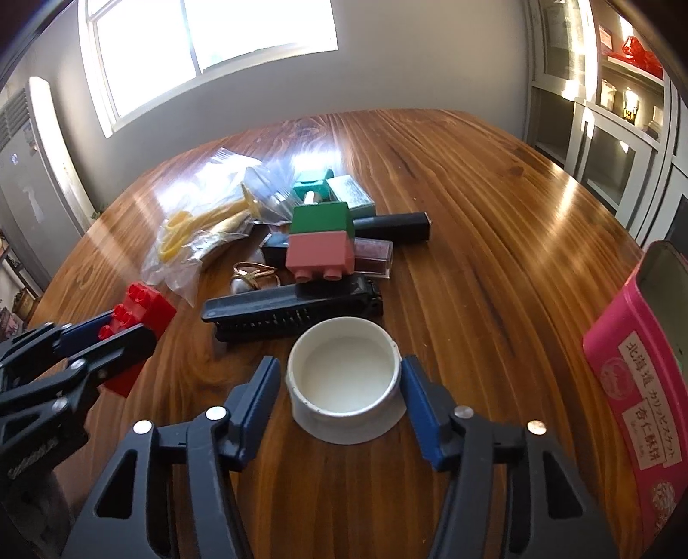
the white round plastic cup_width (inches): 1.9
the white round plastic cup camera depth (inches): 4.5
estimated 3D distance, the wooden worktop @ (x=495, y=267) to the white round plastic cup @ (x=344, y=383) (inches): 5.4
